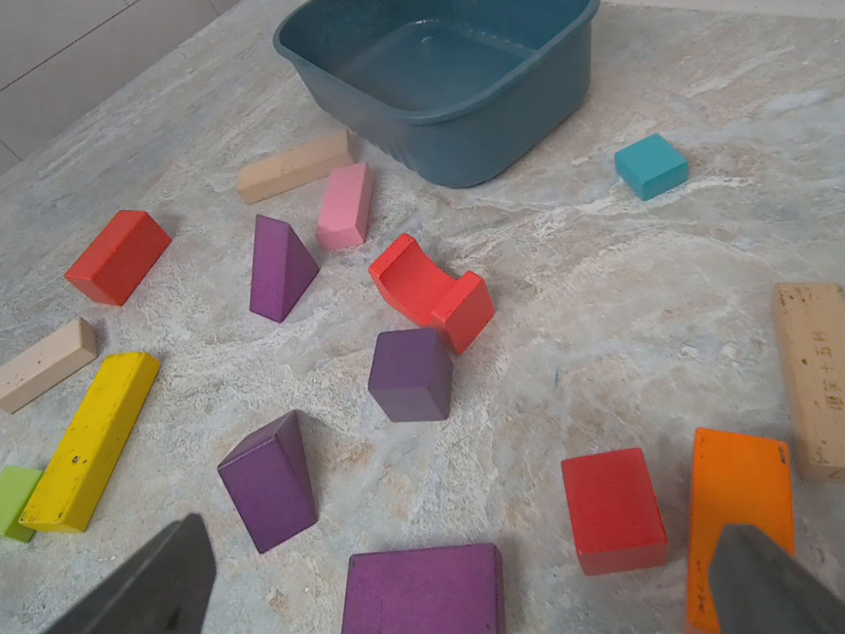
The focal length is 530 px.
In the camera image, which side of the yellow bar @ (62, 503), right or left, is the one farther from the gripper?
Left
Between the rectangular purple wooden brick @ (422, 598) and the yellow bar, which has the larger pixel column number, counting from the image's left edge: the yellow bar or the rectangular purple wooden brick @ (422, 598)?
The rectangular purple wooden brick
